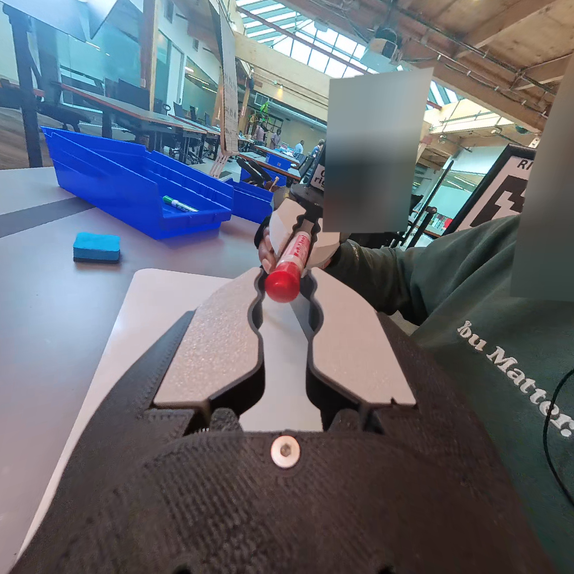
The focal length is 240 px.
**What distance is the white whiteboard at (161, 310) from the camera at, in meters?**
0.294 meters.

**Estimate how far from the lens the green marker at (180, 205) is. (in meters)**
0.589 meters.

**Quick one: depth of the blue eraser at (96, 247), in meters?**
0.326 meters.

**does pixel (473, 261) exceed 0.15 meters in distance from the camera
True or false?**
True.

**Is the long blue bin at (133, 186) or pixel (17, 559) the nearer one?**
Pixel (17, 559).

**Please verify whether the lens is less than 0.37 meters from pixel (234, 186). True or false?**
False.

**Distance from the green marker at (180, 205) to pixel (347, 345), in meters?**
0.621 meters.

